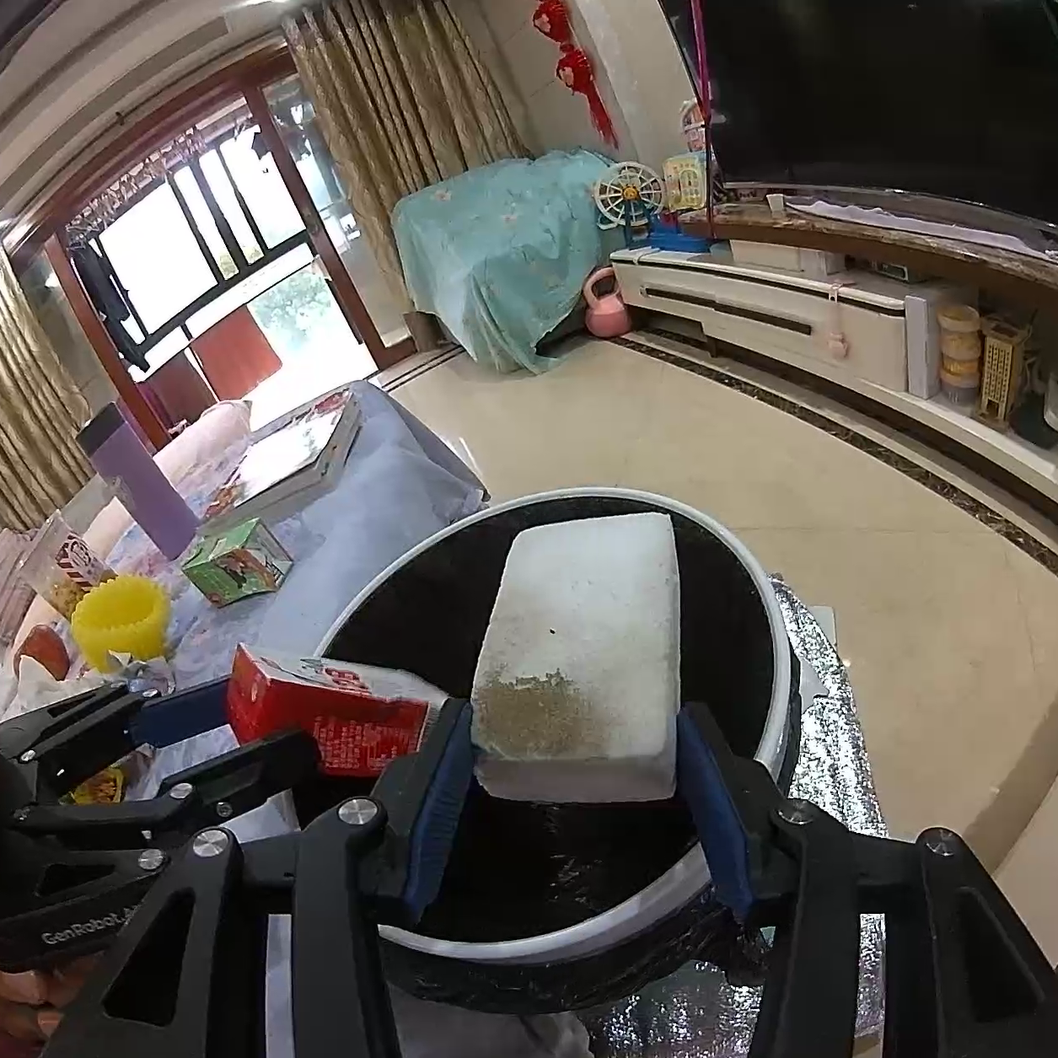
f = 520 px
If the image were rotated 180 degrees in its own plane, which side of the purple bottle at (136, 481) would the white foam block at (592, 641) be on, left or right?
left
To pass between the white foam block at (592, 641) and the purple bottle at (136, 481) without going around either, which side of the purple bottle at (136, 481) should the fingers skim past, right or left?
right
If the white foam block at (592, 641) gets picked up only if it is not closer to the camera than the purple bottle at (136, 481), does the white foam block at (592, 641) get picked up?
no
